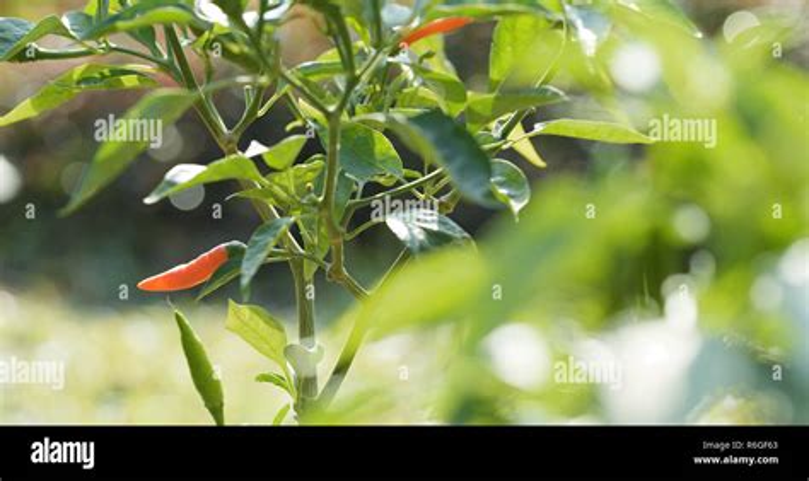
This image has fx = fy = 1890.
Verify: width of the plant stem at column 304, row 333 > 0.7 inches? Answer yes or no.
=> No.
Which is farther away in this picture, the plant stem at column 304, row 333 or the green leaf at column 128, row 150?
=> The plant stem.
what's the real distance the plant stem at column 304, row 333 to the green leaf at column 128, row 150
=> 10 inches.
how long is the thing, the red chili pepper at column 193, row 270
=> 2 inches.
Looking at this picture, how long is the dark shadowed leaf at column 444, row 149?
=> 2 inches.
Which sits closer to the camera, the dark shadowed leaf at column 444, row 149 or the red chili pepper at column 193, row 270, in this frame?
=> The dark shadowed leaf.
